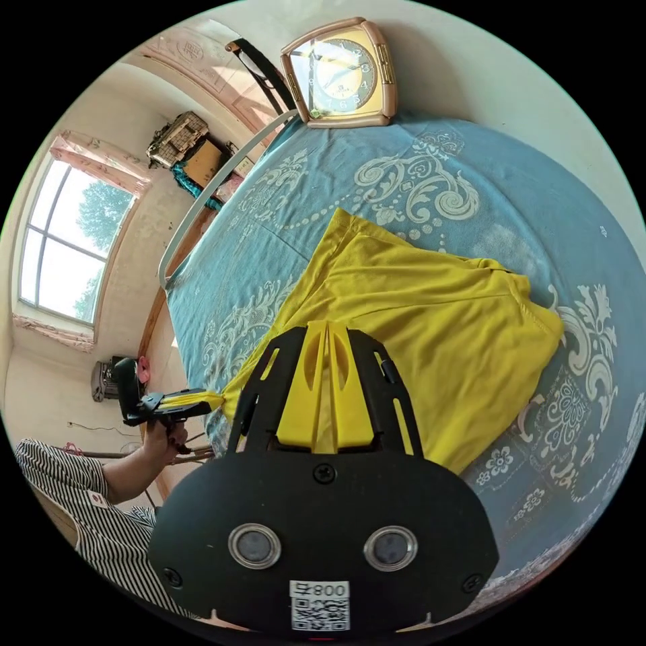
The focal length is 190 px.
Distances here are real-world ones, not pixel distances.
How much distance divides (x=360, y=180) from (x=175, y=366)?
2586 mm

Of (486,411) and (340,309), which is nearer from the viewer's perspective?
(486,411)

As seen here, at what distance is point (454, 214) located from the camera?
0.22 m

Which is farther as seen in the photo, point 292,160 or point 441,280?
point 292,160

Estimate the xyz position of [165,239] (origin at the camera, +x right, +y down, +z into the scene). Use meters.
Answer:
(-2.346, -1.305, 1.976)

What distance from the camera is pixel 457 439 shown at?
0.509 ft

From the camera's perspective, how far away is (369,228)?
0.821 ft

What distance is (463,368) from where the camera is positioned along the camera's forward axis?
0.539ft

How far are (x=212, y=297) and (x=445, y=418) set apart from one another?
560 mm

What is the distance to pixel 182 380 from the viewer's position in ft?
5.65

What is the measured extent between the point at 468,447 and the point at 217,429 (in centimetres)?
46.0

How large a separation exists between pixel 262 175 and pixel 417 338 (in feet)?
2.35

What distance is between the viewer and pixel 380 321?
0.702 ft

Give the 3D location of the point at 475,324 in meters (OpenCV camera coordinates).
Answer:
(0.159, -0.004, 0.163)

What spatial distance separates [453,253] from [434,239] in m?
0.04

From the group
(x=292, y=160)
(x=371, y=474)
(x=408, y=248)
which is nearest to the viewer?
(x=371, y=474)

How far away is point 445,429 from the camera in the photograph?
0.17 meters

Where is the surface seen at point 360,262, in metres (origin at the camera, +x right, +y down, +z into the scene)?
(0.047, -0.090, 0.243)

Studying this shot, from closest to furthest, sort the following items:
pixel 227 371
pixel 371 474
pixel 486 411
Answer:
pixel 371 474, pixel 486 411, pixel 227 371

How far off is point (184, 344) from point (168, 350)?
7.683ft

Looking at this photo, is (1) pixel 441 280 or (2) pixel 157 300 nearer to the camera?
(1) pixel 441 280

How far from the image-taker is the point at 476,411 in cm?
14.9

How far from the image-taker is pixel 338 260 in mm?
265
